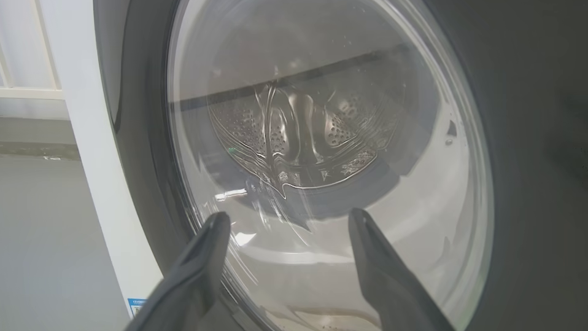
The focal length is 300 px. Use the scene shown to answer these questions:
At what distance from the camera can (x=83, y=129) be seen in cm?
35.6

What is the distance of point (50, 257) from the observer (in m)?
0.717

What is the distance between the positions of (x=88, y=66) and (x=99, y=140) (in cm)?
8.9

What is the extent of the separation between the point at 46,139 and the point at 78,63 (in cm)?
109.6

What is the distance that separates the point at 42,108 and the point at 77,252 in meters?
0.845

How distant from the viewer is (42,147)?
1129mm

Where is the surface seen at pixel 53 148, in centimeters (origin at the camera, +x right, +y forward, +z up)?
(-91.7, 114.1, 6.3)

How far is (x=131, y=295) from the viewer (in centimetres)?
49.2

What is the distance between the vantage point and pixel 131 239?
43.7cm

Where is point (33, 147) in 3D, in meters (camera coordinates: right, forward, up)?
(-0.982, 1.123, 0.069)

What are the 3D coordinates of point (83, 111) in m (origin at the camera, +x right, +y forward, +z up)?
(-0.242, 0.346, 0.062)

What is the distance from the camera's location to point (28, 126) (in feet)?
3.999

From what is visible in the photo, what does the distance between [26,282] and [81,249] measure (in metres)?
0.126

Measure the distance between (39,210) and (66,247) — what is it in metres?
0.222

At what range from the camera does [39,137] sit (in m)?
1.154

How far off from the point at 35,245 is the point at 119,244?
510mm

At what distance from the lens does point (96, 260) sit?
0.721 metres

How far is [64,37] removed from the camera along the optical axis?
1.003 ft
